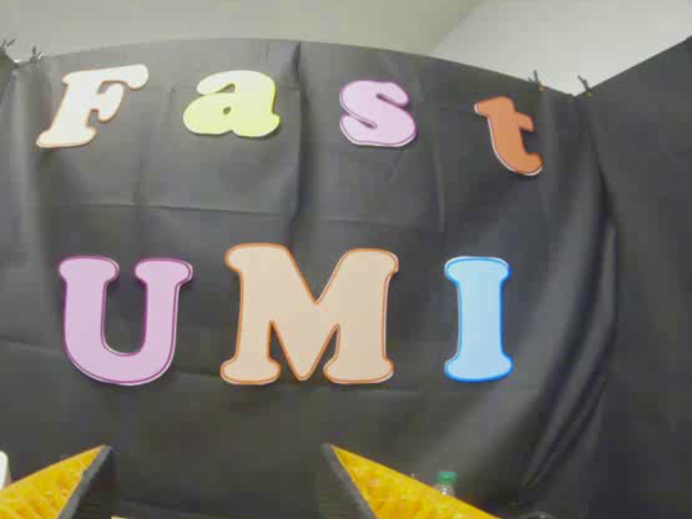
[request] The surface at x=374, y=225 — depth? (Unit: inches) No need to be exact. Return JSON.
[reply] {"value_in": 37}
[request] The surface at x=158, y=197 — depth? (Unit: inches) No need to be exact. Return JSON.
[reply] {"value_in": 34}
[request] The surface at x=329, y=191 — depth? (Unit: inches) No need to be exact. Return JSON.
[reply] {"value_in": 37}
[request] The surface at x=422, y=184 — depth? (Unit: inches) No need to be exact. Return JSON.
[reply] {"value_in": 39}
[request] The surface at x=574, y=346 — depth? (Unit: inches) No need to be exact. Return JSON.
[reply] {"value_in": 35}
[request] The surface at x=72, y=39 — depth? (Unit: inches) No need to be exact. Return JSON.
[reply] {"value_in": 61}
